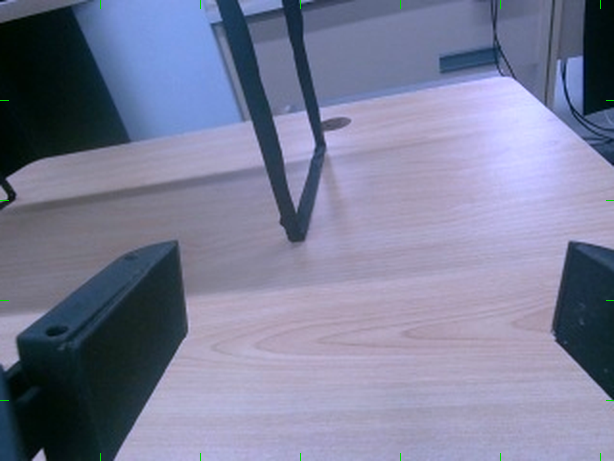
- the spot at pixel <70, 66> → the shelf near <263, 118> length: 1.7 m.
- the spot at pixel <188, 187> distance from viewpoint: 0.5 m.
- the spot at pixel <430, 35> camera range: 1.5 m.
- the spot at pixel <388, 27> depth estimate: 1.5 m.
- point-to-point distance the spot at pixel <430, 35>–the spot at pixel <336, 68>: 0.4 m.
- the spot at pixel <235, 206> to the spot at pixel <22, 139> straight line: 1.5 m.
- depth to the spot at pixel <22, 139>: 1.6 m.
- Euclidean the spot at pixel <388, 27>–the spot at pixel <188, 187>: 1.3 m.
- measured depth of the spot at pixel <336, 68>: 1.6 m.
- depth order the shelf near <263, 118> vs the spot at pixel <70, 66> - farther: The spot at pixel <70, 66>.
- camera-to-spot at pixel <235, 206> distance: 0.4 m.
